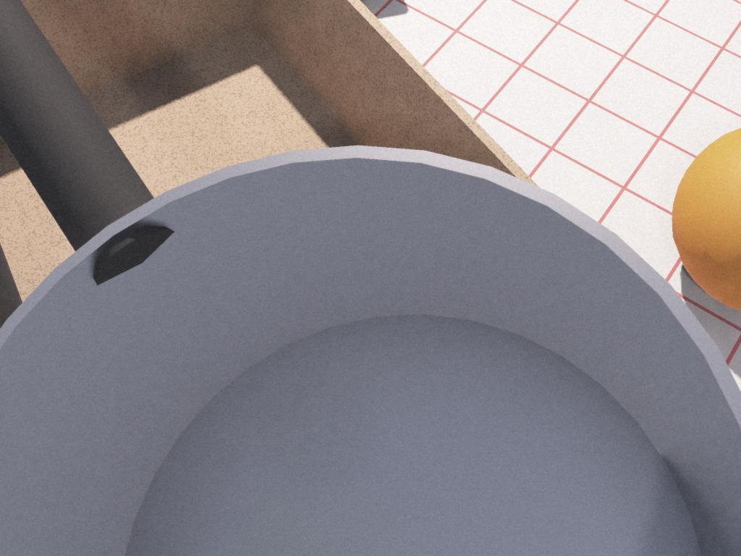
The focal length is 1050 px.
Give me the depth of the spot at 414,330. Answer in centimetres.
30.5 cm or so.
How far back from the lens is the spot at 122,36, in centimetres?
Somewhere near 45.7 cm.
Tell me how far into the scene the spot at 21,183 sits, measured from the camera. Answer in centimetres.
I'd say 44.0 cm.
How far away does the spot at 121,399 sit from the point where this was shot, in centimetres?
The depth is 27.3 cm.
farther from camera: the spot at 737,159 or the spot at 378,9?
Farther: the spot at 378,9
